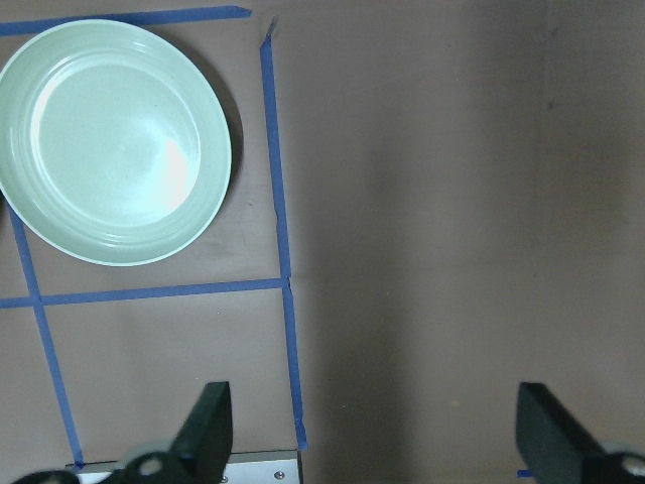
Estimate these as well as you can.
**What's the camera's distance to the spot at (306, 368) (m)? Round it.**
around 0.48 metres

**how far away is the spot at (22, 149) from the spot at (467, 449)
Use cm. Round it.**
around 53 centimetres

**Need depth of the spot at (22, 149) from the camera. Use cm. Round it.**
around 40 centimetres

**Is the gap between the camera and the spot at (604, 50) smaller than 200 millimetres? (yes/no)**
no

